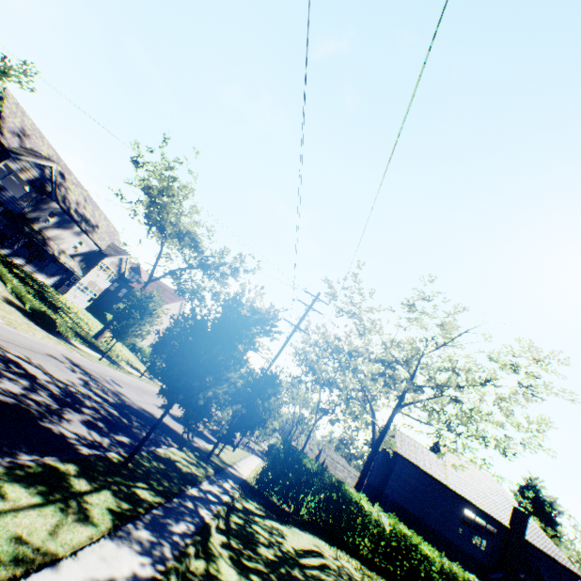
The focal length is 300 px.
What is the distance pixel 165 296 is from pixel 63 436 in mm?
46964

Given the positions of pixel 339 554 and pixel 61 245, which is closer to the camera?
pixel 339 554

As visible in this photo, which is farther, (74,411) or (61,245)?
(61,245)

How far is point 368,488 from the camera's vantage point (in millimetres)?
26453

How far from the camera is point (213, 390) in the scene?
29.3 ft

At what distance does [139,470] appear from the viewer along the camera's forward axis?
874 centimetres

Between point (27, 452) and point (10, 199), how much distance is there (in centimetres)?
2908

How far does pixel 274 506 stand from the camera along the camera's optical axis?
1719 centimetres

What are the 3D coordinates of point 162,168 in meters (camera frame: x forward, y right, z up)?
(30.02, -12.91, 12.22)

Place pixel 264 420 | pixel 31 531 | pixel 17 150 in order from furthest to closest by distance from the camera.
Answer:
1. pixel 17 150
2. pixel 264 420
3. pixel 31 531

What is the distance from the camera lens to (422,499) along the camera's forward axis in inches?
1015

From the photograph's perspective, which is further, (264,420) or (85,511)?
(264,420)

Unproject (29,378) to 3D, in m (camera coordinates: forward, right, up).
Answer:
(9.74, -8.50, -2.87)

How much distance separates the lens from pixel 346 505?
1734cm

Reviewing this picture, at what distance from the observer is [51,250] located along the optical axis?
1213 inches

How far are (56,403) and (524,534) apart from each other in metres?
34.1

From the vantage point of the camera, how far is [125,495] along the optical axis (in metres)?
6.91

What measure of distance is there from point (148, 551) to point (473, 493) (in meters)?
31.1

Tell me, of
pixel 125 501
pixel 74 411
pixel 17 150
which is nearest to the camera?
pixel 125 501

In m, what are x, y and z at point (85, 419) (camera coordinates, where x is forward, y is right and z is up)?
(9.78, -6.70, -4.22)

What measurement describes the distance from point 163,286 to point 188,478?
48.5 m

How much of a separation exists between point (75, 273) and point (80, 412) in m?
30.7

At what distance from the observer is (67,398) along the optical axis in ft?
34.3
